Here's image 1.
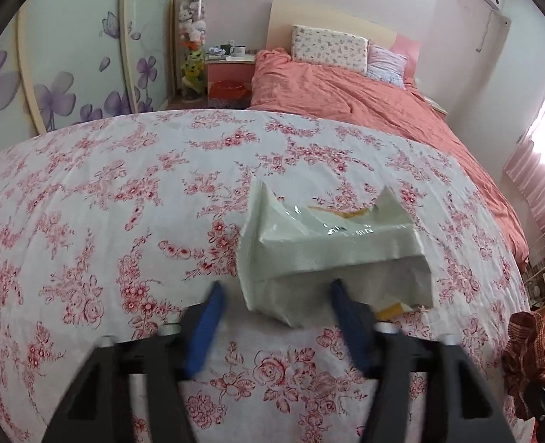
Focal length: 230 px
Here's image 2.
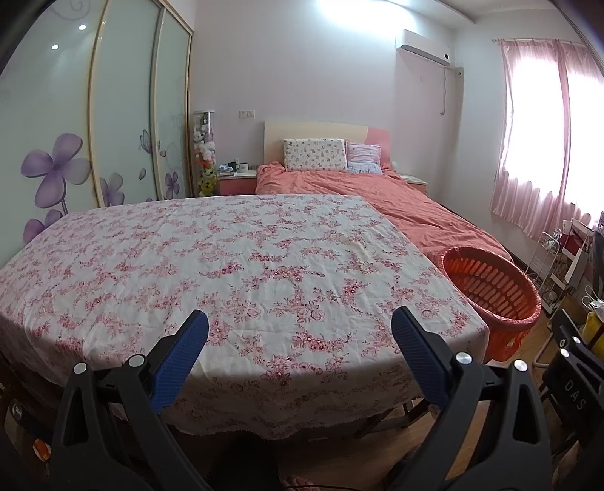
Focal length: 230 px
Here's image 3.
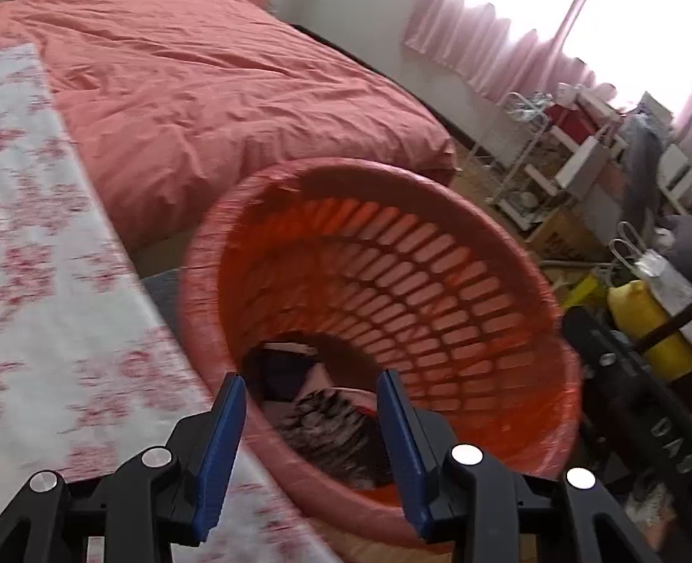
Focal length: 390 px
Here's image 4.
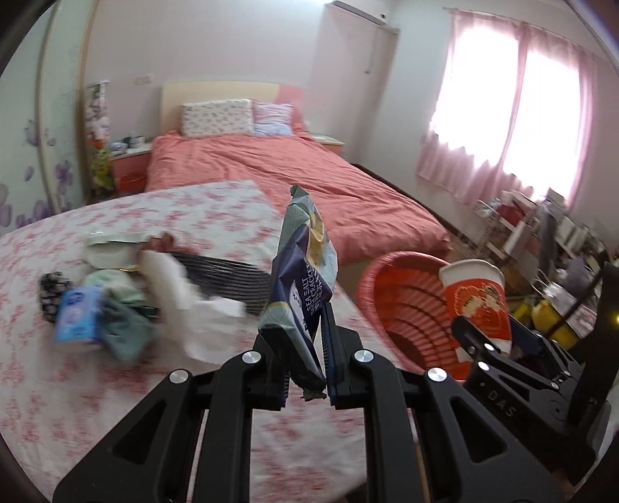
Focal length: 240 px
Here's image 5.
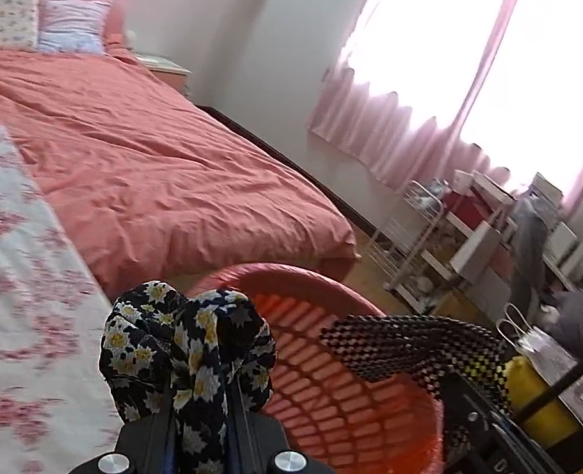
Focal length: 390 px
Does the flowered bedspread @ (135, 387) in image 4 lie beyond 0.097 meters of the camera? yep
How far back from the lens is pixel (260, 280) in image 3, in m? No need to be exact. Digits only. 0.33
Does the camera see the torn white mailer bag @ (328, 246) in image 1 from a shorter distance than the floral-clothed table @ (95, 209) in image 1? yep
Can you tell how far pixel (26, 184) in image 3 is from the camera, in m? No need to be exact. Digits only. 0.17
